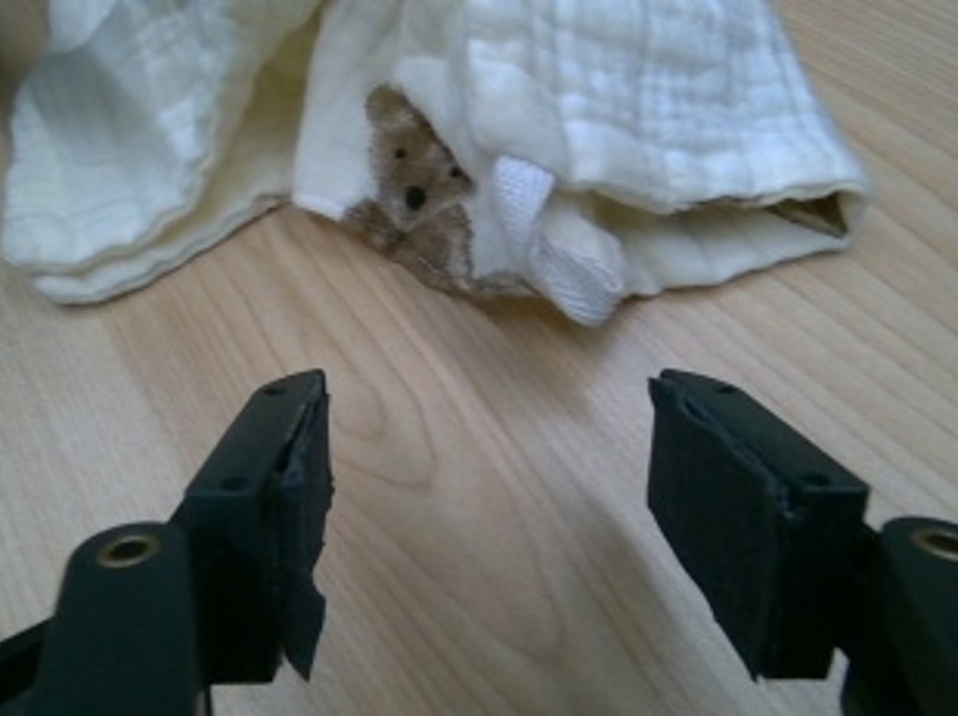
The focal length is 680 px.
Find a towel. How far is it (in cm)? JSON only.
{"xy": [581, 153], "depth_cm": 11.8}
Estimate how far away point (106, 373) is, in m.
0.141
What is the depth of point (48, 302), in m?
0.152
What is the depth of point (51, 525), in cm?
12.5
